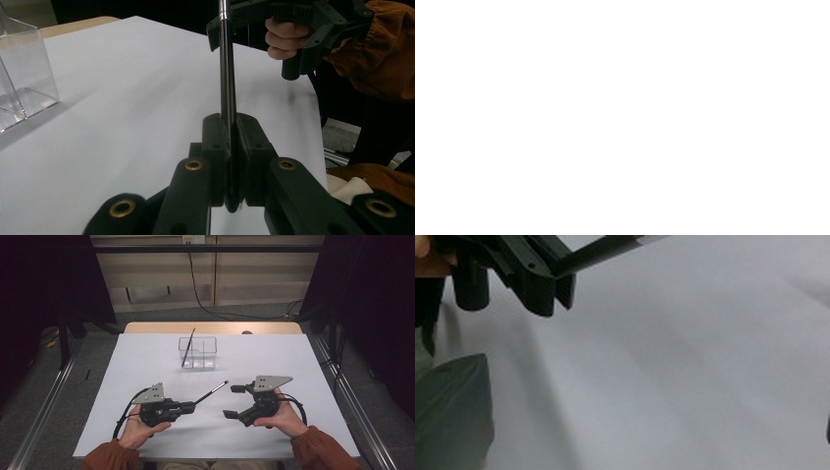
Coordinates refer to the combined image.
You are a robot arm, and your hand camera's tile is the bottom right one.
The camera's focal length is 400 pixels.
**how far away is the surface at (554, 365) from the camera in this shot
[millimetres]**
296 mm

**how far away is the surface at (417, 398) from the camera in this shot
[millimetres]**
72 mm

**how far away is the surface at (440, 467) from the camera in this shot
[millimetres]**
70 mm

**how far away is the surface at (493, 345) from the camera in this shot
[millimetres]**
330 mm

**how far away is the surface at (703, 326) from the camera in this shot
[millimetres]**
303 mm

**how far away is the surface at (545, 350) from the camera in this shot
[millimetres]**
313 mm

